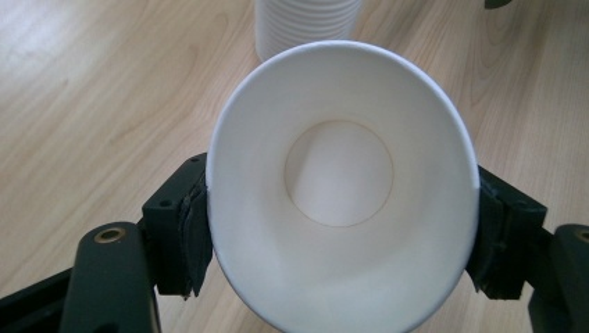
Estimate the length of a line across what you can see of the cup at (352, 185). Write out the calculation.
Real span ~ 7.2 cm
Edge pixels: (209, 185), (478, 185)
Span in pixels = 478 - 209 = 269 px
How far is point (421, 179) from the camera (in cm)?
9.7
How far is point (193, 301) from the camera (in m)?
0.18
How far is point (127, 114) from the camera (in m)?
0.21
